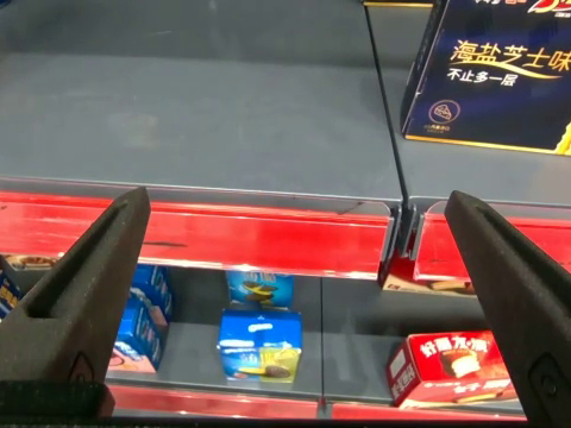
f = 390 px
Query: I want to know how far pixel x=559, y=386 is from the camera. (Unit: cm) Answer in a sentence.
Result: Pixel x=559, y=386 sits 7.6 centimeters from the camera.
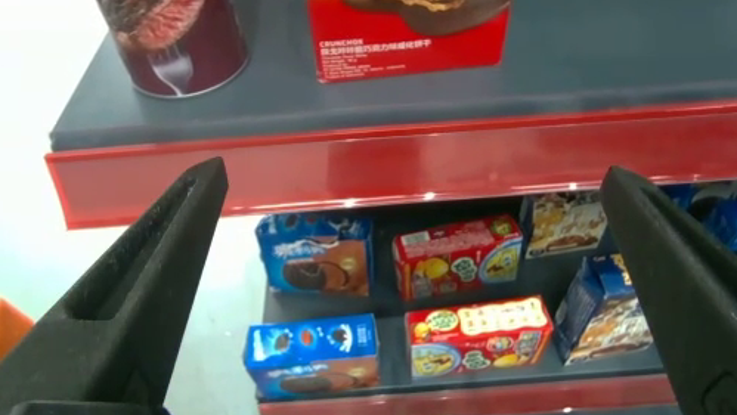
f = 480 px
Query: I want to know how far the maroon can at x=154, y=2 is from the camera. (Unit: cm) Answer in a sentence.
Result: The maroon can at x=154, y=2 sits 21.6 centimeters from the camera.
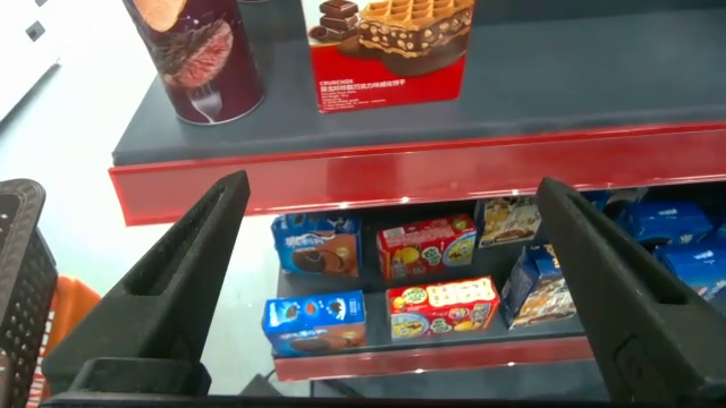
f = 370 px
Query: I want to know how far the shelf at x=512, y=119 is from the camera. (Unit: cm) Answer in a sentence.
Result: The shelf at x=512, y=119 sits 23.7 centimeters from the camera.
